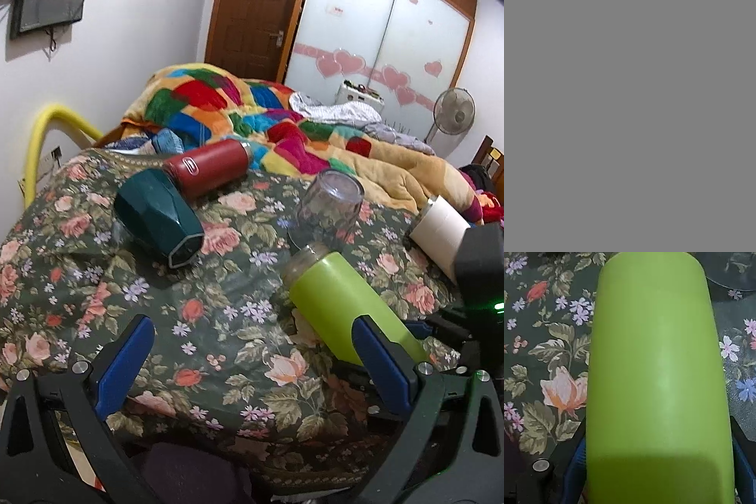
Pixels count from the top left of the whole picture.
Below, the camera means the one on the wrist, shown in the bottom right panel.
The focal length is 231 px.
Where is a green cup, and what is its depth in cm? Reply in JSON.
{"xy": [660, 378], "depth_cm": 7.8}
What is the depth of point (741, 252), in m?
0.128
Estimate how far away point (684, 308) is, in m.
0.090
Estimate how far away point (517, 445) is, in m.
0.136
